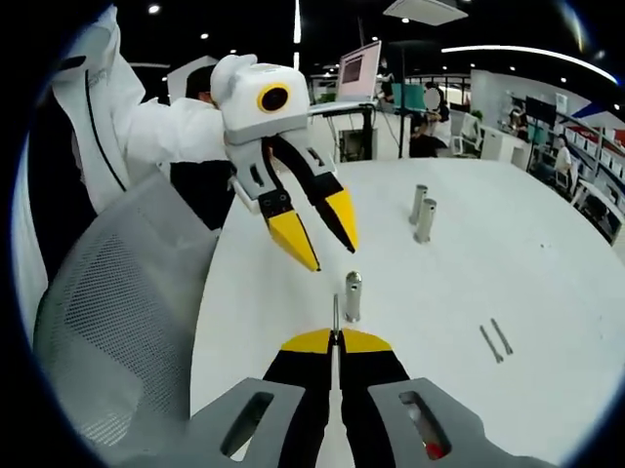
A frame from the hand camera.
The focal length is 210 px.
(1) Of the surface at x=396, y=214 and the monitor at pixel x=359, y=71, which has the smaller depth?
[A] the surface at x=396, y=214
[B] the monitor at pixel x=359, y=71
Solution: [A]
(2) For the surface at x=225, y=267 and the surface at x=318, y=87, which is farther from the camera?
[A] the surface at x=318, y=87
[B] the surface at x=225, y=267
Solution: [A]
(3) Could you tell me how far apart the monitor at pixel x=359, y=71 and the surface at x=318, y=87 really are?
[A] 2350 millimetres
[B] 4695 millimetres
Solution: [B]
